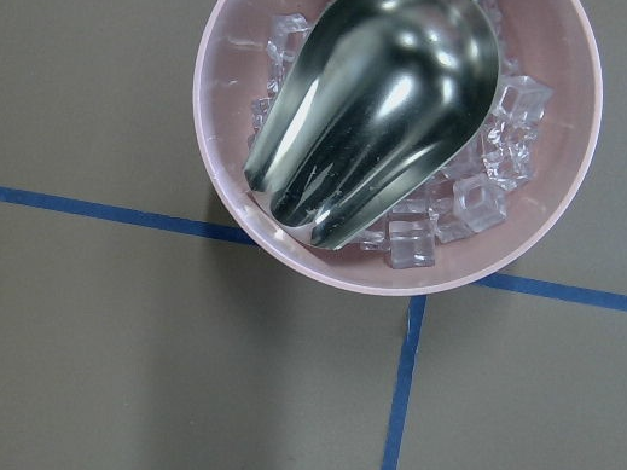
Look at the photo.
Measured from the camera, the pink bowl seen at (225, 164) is 298 millimeters away.
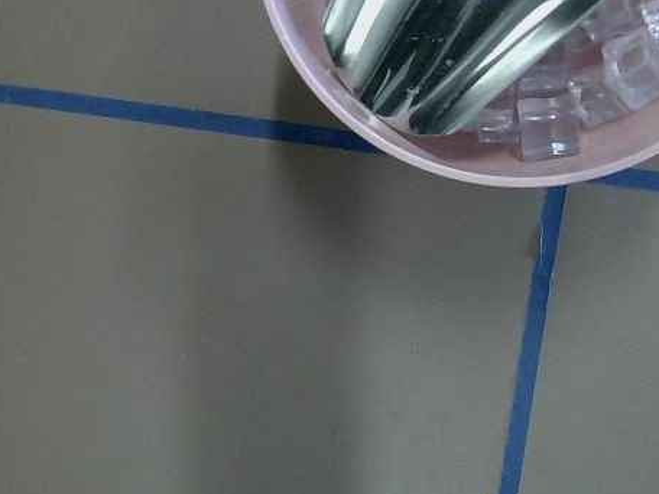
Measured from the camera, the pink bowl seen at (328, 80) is 263 millimeters away.
